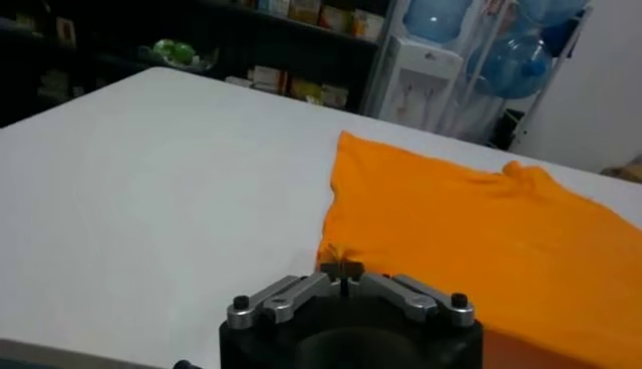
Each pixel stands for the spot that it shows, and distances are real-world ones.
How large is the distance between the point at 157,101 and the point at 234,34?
137.2cm

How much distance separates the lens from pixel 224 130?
524mm

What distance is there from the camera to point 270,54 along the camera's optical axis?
70.25 inches

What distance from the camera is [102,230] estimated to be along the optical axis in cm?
30.2

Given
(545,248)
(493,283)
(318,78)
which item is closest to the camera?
(493,283)

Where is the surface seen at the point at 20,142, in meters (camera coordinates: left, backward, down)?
(0.350, -0.382, -0.055)

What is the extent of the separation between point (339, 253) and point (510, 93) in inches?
58.31

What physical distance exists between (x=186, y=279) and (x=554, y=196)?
23.80 inches

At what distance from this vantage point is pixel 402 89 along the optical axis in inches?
59.81

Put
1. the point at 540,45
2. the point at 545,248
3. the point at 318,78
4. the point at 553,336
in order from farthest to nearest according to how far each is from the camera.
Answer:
the point at 318,78, the point at 540,45, the point at 545,248, the point at 553,336

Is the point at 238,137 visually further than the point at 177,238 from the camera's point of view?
Yes

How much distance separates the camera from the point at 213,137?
498 millimetres

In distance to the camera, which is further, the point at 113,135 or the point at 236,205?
the point at 113,135

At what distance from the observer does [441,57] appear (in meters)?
1.43

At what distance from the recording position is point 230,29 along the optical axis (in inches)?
68.07

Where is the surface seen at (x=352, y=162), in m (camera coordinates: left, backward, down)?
(-0.049, -0.523, -0.042)

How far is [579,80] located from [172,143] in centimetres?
217.3

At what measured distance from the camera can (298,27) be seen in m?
1.51

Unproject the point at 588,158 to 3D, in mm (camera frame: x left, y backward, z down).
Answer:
(-1655, -2030, -191)

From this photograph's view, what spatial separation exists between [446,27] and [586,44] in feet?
2.83

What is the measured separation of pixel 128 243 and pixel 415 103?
58.18 inches

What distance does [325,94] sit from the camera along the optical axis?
1774 millimetres
